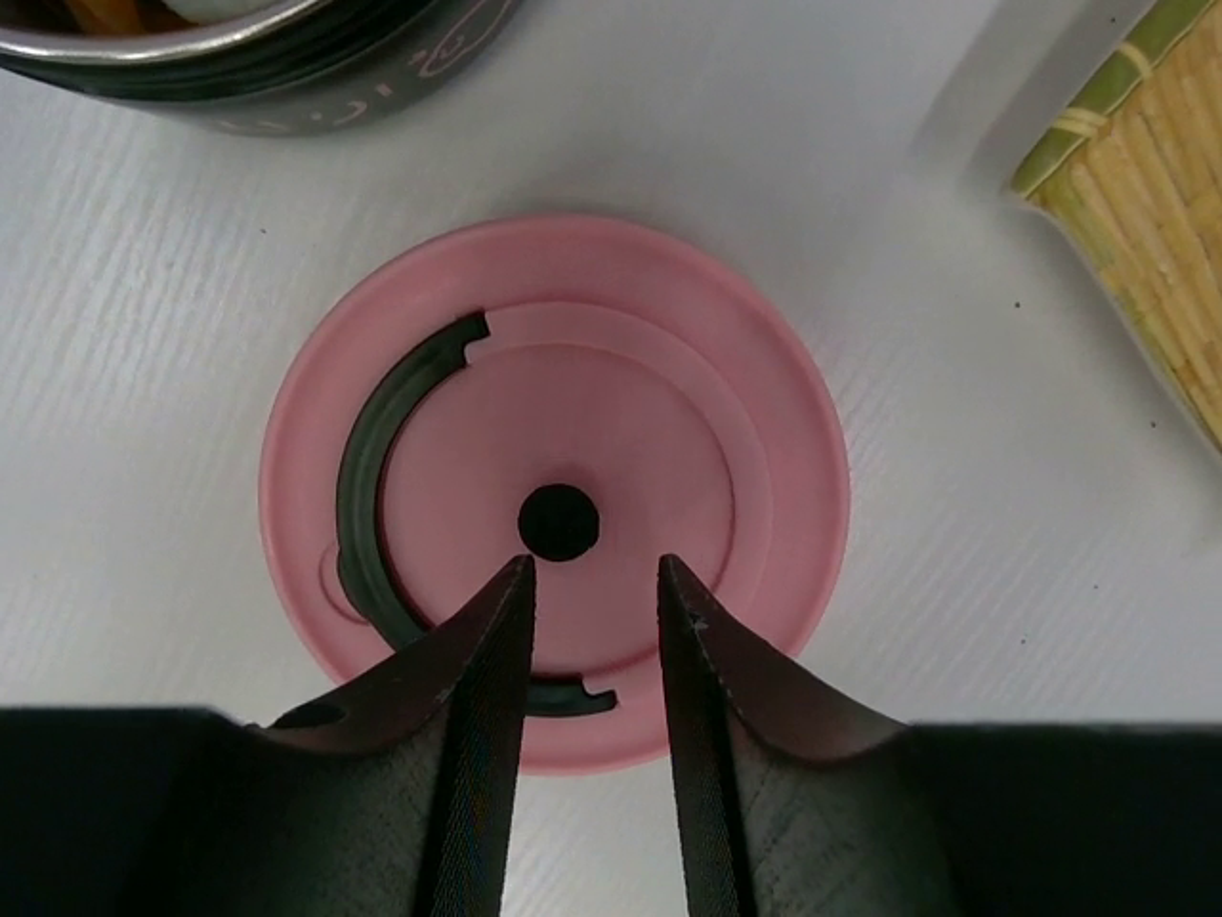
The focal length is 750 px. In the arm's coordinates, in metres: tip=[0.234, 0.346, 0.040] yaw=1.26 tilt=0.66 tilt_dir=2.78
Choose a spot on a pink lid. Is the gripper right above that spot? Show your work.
Pink lid: pixel (634, 381)
Where the gripper would land: (590, 548)
Offset right in the picture: about 0.009 m
Offset up in the picture: about 0.035 m
Picture right, in the arm's axes = (cos(yaw), sin(yaw)) = (cos(1.26), sin(1.26)) = (0.306, 0.952)
Picture up, in the arm's axes = (-sin(yaw), cos(yaw)) = (-0.952, 0.306)
Move = offset right * picture right + offset up * picture up = 0.009 * (0.306, 0.952) + 0.035 * (-0.952, 0.306) = (-0.031, 0.019) m
New position = tip + move = (0.234, 0.346) + (-0.031, 0.019) = (0.203, 0.365) m
Length of the move = sqrt((-0.031)^2 + 0.019^2) = 0.036 m
Lined up (within 0.02 m)? 0.036 >= 0.02, so no
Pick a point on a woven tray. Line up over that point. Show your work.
Woven tray: pixel (1127, 170)
Where the gripper would land: (590, 548)
Offset right in the picture: about 0.095 m
Offset up in the picture: about 0.076 m
Picture right, in the arm's axes = (cos(yaw), sin(yaw)) = (cos(1.26), sin(1.26)) = (0.306, 0.952)
Picture up, in the arm's axes = (-sin(yaw), cos(yaw)) = (-0.952, 0.306)
Move = offset right * picture right + offset up * picture up = 0.095 * (0.306, 0.952) + 0.076 * (-0.952, 0.306) = (-0.043, 0.114) m
New position = tip + move = (0.234, 0.346) + (-0.043, 0.114) = (0.191, 0.460) m
Length of the move = sqrt((-0.043)^2 + 0.114^2) = 0.122 m
Already lined up (within 0.02 m)? 0.122 >= 0.02, so no
